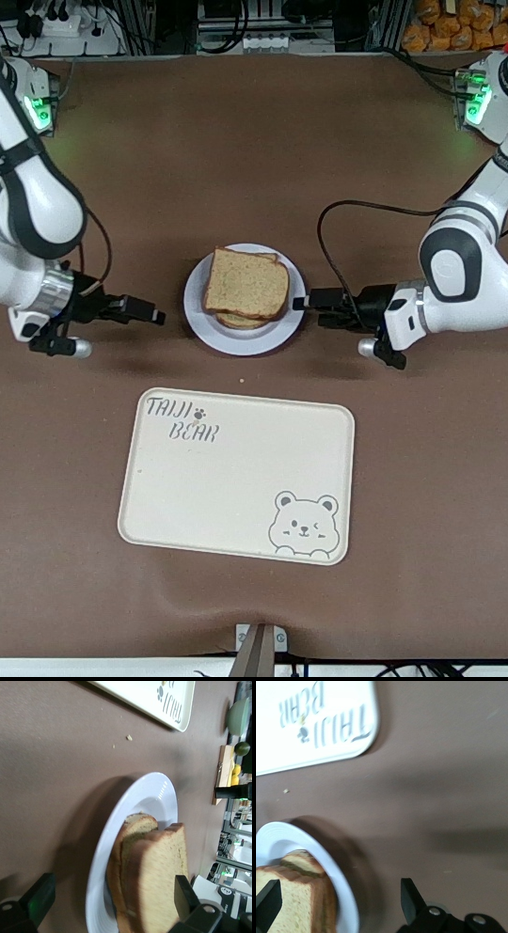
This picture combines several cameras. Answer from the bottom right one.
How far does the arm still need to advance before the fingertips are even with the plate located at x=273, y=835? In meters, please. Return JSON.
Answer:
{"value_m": 0.143}
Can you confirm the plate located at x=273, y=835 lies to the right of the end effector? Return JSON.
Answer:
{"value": false}
